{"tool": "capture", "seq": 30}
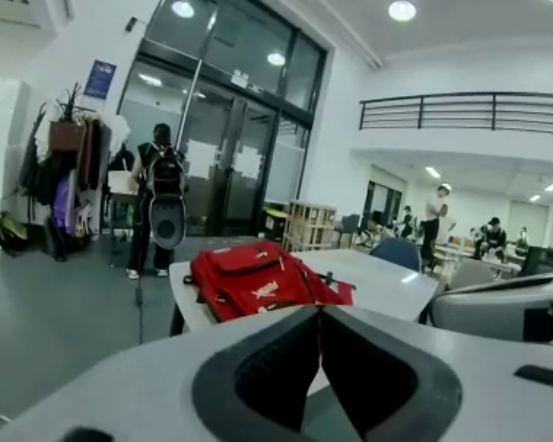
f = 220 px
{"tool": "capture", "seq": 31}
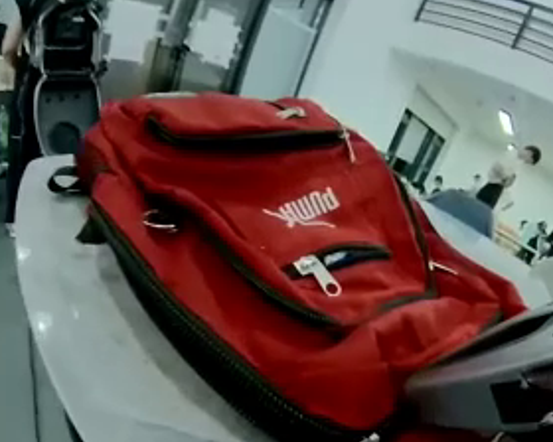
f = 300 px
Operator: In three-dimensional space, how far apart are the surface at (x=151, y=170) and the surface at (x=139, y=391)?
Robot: 0.6 ft
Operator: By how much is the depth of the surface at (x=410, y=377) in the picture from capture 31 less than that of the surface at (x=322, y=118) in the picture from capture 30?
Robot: 13.3 ft
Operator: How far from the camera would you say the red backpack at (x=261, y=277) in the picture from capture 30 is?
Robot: 2.1 ft
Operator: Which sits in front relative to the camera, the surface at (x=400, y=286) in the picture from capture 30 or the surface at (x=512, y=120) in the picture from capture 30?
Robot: The surface at (x=400, y=286) in the picture from capture 30
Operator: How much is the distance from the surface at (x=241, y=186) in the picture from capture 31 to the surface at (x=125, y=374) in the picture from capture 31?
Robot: 0.6 ft
